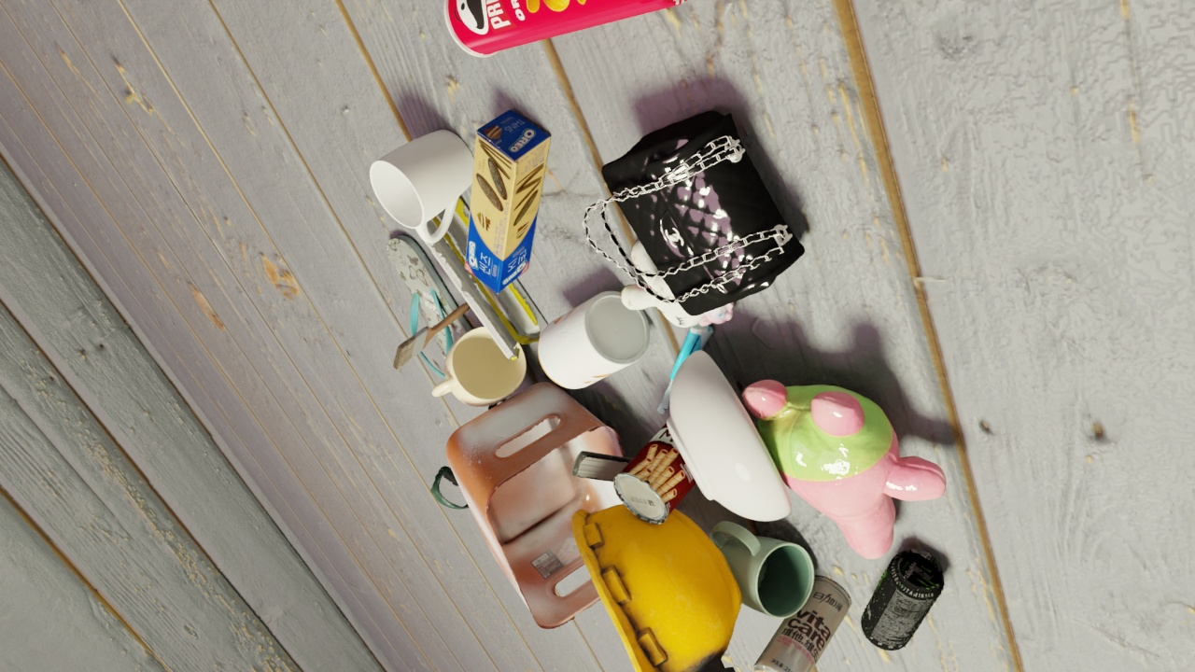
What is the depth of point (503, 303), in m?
0.989
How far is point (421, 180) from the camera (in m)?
0.895
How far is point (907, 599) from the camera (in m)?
0.838
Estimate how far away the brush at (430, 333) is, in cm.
106.3
